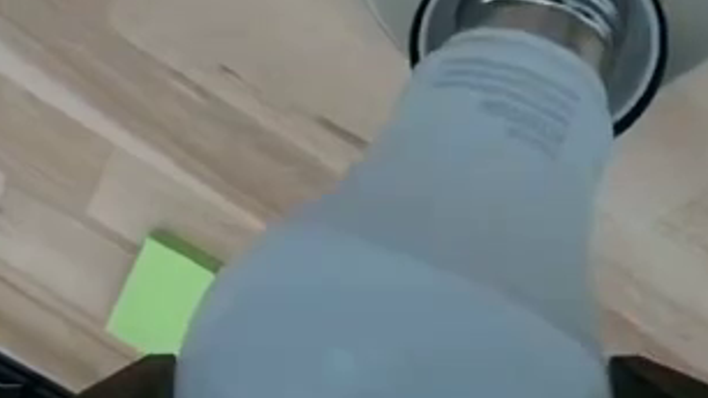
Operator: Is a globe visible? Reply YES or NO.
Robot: YES
